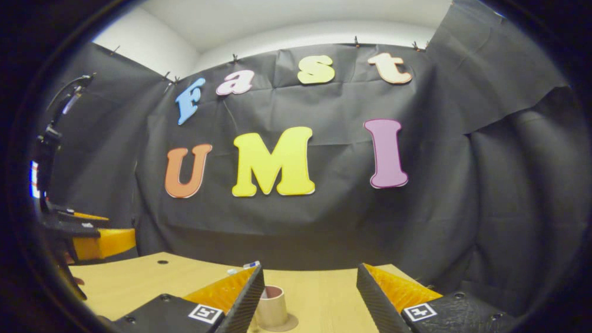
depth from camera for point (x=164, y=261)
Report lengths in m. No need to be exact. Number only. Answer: 0.62
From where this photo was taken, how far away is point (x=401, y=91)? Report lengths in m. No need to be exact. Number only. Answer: 0.72
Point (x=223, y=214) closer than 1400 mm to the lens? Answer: yes
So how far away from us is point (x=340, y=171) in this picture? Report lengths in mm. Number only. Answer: 674
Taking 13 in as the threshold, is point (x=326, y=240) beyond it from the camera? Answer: yes
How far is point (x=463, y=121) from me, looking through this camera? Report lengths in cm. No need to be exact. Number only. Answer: 61
